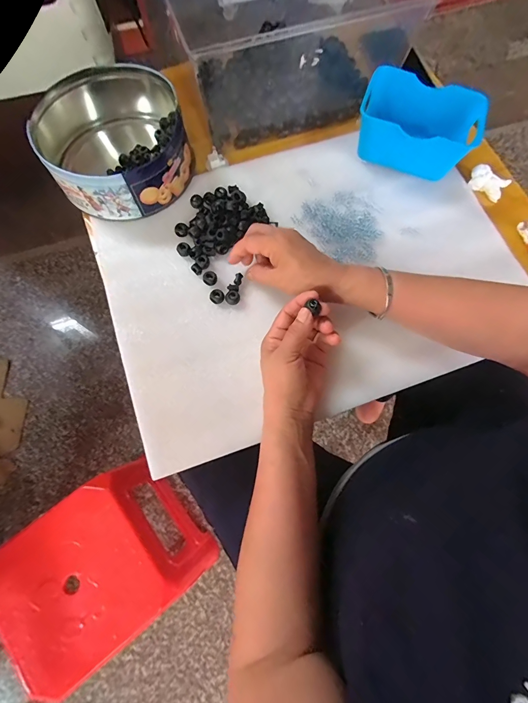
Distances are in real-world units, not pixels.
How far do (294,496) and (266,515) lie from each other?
32mm

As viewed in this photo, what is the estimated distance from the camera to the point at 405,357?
0.396m

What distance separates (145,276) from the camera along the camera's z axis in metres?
0.419

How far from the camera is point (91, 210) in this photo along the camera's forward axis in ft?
1.430

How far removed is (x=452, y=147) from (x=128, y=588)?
2.590ft

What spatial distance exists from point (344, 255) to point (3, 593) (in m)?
0.745

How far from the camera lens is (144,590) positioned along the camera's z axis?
0.526 metres

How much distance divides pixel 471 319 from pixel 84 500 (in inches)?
25.34

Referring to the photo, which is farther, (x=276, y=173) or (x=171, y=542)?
(x=171, y=542)

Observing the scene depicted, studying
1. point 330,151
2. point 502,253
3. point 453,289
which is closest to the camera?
point 453,289

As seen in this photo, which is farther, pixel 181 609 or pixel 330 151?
pixel 181 609

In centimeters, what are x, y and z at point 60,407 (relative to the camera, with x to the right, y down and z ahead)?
(-55.4, 15.1, 89.3)

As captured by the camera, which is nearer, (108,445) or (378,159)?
(378,159)

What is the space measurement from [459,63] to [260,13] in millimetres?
783

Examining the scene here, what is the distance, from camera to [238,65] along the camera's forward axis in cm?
50.2

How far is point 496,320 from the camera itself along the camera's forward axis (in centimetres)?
31.0

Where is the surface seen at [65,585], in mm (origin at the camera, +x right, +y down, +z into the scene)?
(-322, 382, 534)

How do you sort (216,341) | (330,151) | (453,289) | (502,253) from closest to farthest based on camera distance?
(453,289), (216,341), (502,253), (330,151)

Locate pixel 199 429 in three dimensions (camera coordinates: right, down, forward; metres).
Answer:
(-0.071, 0.086, 0.360)

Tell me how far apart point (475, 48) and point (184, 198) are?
1.422 metres

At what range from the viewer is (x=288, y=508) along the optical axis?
0.311 metres

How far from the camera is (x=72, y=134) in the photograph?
0.429 meters

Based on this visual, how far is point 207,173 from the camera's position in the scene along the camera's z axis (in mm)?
469
